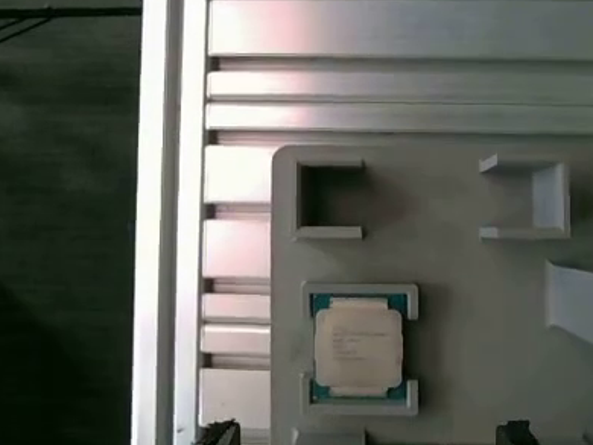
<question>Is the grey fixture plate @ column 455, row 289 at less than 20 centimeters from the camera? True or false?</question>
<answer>false</answer>
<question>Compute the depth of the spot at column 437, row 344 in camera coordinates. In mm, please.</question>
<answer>Roughly 308 millimeters from the viewpoint.</answer>
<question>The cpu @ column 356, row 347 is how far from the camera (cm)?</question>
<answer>29.7 centimeters.</answer>
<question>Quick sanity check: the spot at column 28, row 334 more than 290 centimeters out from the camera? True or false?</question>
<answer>false</answer>
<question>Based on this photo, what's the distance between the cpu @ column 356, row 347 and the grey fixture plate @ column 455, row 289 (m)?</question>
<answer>Looks like 0.059 meters.</answer>
